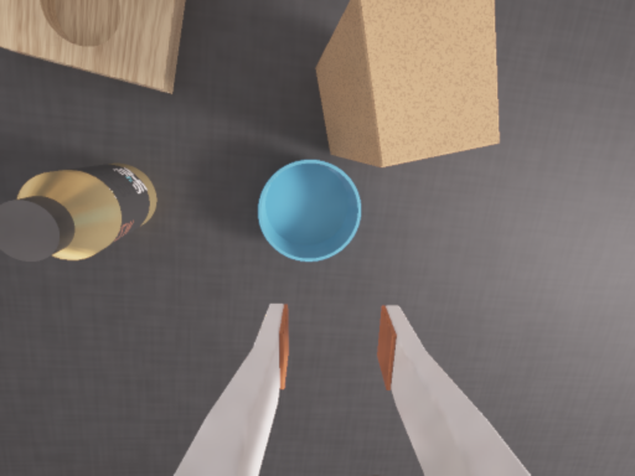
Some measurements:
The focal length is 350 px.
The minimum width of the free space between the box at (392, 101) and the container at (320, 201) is 0.3 inches.
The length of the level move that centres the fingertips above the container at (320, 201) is 0.9 inches.
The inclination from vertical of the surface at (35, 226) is 90 deg.
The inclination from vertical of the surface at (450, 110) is 90 deg.
